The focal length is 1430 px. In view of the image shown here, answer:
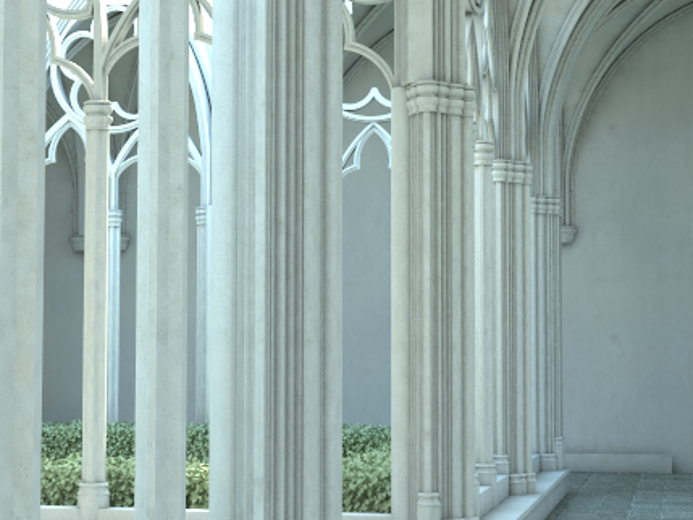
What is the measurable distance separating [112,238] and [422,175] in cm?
1071

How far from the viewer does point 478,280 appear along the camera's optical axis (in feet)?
47.5

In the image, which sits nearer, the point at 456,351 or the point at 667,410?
the point at 456,351

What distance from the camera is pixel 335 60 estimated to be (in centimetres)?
713

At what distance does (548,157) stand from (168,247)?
47.4ft

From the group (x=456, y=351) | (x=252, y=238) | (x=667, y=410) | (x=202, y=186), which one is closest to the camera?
(x=252, y=238)

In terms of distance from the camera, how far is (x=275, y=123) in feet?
22.7

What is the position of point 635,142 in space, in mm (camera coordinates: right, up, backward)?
(4821, 1951, -23830)

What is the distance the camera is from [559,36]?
62.9 feet

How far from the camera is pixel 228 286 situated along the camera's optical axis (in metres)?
7.08

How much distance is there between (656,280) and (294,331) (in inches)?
689

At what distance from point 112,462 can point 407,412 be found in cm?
315

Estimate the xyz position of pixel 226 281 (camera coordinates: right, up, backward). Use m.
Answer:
(-0.59, -0.11, -7.08)

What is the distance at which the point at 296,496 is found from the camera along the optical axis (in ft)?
22.6

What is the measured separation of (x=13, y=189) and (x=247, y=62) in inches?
114

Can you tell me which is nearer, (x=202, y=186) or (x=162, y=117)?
(x=162, y=117)

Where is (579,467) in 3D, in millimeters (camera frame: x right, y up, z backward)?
(3837, -3423, -23523)

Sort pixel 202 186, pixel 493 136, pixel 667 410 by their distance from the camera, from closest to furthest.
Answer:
1. pixel 493 136
2. pixel 202 186
3. pixel 667 410

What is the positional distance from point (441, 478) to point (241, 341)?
4.71 metres

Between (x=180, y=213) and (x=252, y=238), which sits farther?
(x=252, y=238)

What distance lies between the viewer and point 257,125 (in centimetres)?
689

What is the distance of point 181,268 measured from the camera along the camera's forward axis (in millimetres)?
5503

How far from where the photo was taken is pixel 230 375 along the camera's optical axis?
7.04m
